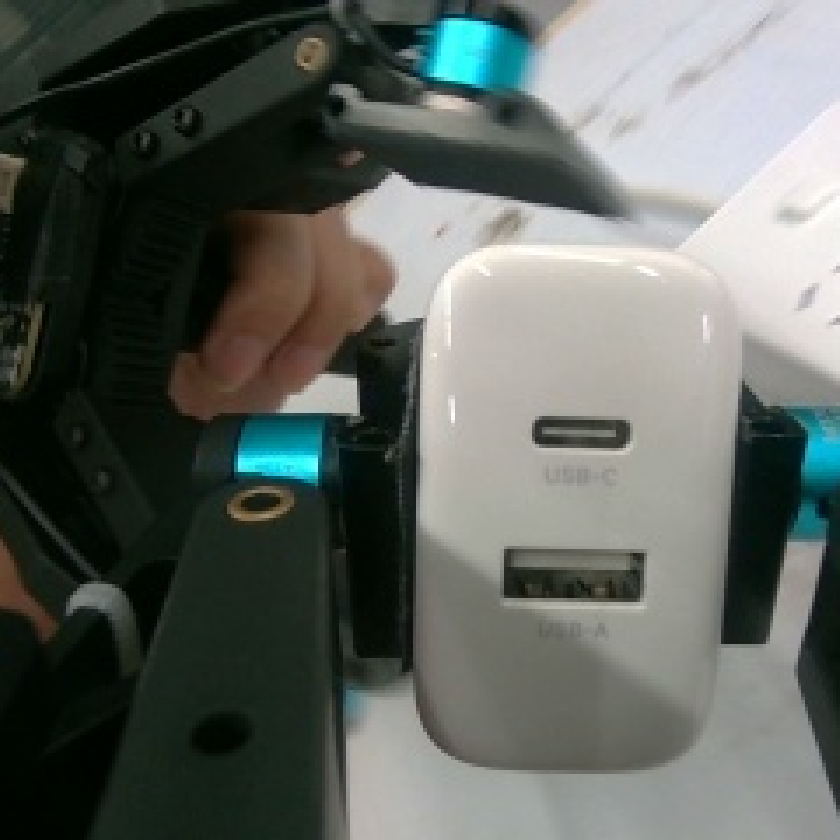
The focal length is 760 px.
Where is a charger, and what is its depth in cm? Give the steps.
Location: (579, 383)
Edge pixels: (558, 767), (588, 246)
Size in the image = √((588 - 558)² + (767 - 246)²) = 522 px
Actual size ≈ 5.9 cm
Depth = focal length × actual size / size in the image = 760 × 5.9 / 522 = 8.6 cm
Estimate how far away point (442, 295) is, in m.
0.08
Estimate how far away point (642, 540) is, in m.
0.08
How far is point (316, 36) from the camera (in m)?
0.11
